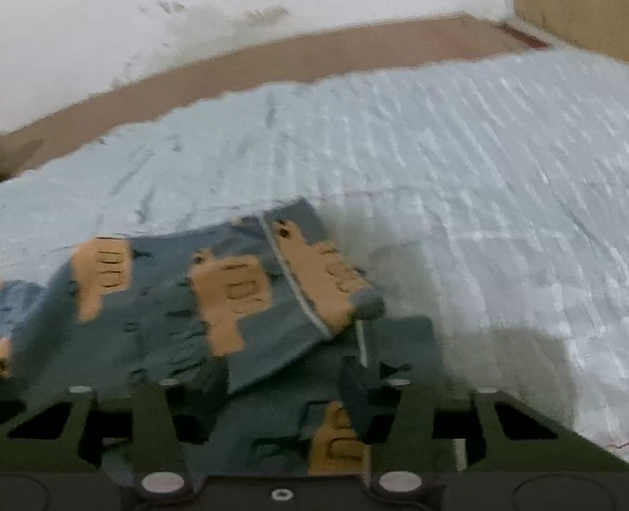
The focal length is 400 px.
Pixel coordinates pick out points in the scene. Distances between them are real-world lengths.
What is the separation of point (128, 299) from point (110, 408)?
0.17 meters

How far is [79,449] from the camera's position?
0.06 m

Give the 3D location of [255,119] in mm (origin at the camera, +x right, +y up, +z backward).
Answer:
(-63, 148, -417)

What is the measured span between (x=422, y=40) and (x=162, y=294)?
2.882ft

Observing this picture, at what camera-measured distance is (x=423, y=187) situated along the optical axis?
0.27 m

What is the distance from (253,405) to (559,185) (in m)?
0.24

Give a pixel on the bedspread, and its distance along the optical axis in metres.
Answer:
(522, 200), 0.243 metres

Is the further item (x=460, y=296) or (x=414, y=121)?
(x=414, y=121)

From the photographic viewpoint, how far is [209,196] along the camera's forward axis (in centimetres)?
32.0

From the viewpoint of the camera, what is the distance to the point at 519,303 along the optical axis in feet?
0.60

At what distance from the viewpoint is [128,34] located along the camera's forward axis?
1.14 m

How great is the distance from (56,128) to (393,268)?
4.119 feet

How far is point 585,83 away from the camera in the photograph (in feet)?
1.11

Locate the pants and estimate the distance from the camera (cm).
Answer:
(181, 308), 21.7 cm

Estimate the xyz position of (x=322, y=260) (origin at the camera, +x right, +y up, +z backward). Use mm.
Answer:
(4, -3, -226)

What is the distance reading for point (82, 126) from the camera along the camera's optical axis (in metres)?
0.94

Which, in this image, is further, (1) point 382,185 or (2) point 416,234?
(1) point 382,185

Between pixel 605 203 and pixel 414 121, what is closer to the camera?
pixel 605 203

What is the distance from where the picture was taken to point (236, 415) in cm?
15.6
